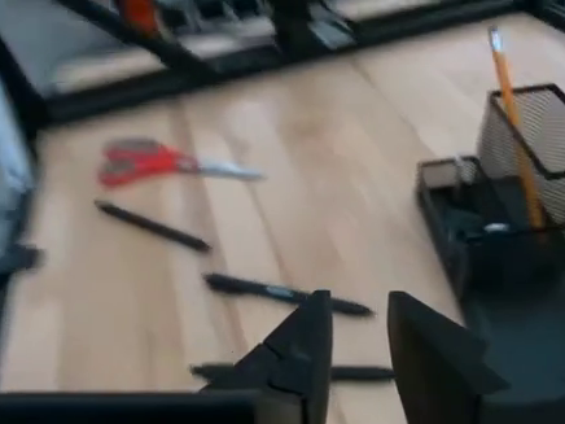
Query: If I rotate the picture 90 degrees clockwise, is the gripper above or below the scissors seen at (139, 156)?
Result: below
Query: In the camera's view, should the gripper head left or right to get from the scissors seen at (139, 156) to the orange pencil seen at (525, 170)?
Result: right
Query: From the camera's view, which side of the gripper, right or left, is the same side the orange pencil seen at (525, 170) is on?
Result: right
